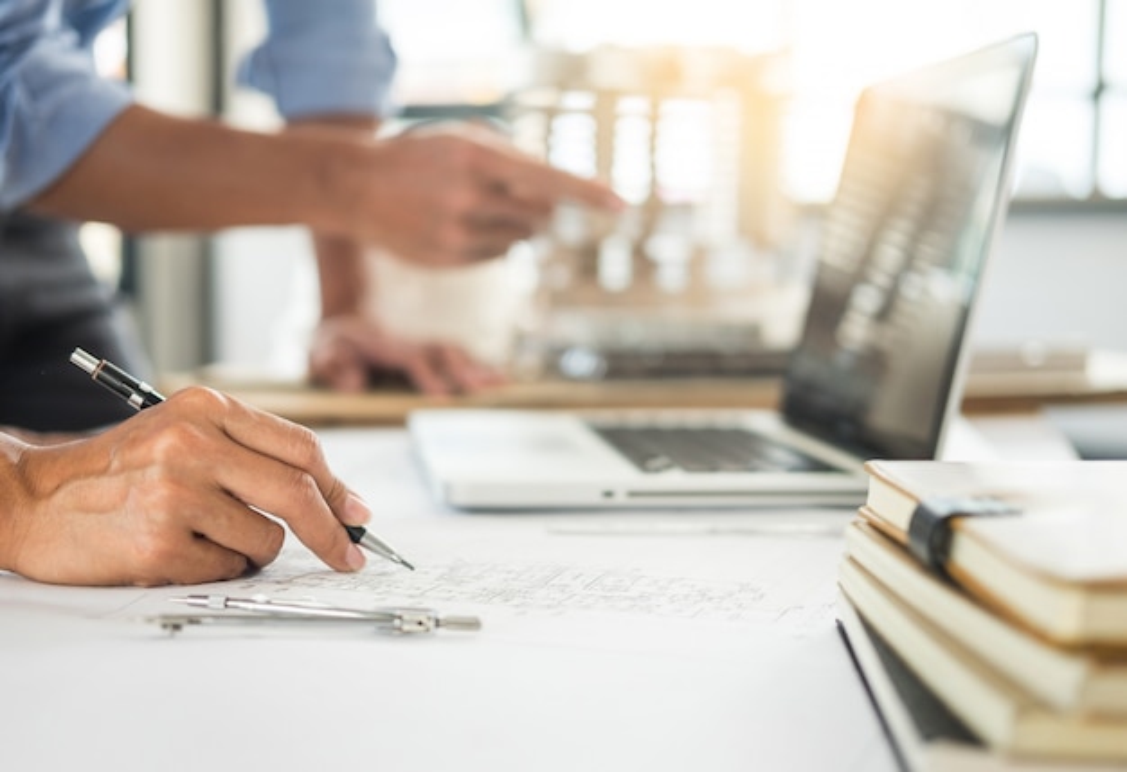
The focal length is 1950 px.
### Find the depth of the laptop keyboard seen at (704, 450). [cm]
94.0 cm

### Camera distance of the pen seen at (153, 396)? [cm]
74.1 cm

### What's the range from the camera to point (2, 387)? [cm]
112.6 cm

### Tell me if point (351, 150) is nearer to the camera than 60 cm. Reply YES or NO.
NO

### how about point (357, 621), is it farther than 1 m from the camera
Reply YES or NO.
NO

